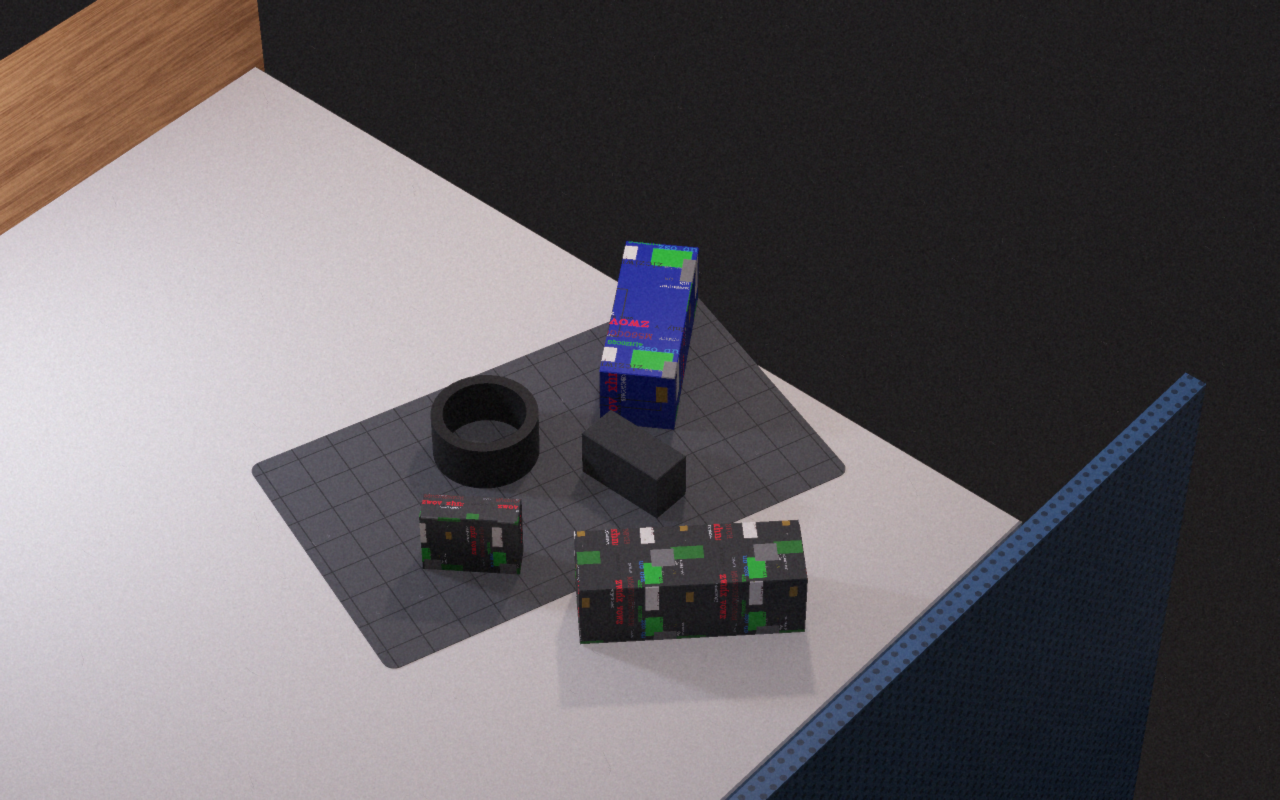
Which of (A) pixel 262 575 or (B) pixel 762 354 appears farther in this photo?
(B) pixel 762 354

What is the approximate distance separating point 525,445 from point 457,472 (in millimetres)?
67

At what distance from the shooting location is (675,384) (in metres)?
2.888

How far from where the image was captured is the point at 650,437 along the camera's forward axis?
2.844 metres

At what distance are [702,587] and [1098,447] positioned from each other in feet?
4.376

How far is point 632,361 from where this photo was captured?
9.480 ft

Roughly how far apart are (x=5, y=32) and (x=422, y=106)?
2.034 ft

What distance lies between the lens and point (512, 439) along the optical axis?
284.6 cm

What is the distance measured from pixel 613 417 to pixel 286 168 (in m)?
0.522

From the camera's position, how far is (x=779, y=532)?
273.7 cm

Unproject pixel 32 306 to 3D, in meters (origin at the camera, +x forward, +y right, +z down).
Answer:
(3.041, -0.580, -0.089)

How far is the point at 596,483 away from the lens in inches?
113.14

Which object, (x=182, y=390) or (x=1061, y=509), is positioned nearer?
(x=1061, y=509)

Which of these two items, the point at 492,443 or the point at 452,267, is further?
the point at 452,267

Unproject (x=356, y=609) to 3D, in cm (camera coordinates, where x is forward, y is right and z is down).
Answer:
(276.7, -24.6, 18.2)

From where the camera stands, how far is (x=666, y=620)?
107.23 inches

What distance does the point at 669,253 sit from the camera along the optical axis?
117.82 inches
